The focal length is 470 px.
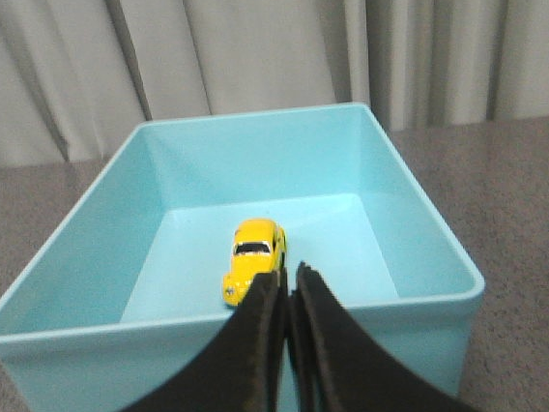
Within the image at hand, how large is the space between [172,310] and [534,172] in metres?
0.437

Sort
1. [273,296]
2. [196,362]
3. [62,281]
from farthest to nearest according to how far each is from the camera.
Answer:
[62,281], [273,296], [196,362]

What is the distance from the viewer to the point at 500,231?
448 mm

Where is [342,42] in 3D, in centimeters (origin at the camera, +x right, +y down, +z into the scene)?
(9.5, -22.9, 65.6)

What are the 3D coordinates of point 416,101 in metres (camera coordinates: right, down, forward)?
(0.215, -0.159, 0.713)

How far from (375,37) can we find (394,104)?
10.2 centimetres

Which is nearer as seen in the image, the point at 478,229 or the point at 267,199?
the point at 478,229

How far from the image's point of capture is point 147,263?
17.85 inches

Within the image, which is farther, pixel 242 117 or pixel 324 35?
pixel 324 35

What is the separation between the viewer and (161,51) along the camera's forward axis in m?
0.640

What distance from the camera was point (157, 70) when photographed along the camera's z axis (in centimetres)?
65.2

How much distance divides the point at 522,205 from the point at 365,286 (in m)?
0.214

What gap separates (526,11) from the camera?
641 millimetres

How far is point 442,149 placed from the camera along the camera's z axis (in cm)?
63.8

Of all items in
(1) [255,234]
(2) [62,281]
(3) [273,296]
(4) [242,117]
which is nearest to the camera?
(3) [273,296]

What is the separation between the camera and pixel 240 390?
0.221 ft

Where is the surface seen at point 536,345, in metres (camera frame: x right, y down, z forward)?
(0.176, 0.094, 0.319)

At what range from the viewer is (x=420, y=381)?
0.070m

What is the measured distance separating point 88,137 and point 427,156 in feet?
1.622

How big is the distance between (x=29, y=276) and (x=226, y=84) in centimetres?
47.0

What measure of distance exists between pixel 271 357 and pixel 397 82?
25.74 inches

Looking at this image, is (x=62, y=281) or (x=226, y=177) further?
(x=226, y=177)

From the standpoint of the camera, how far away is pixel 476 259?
411mm
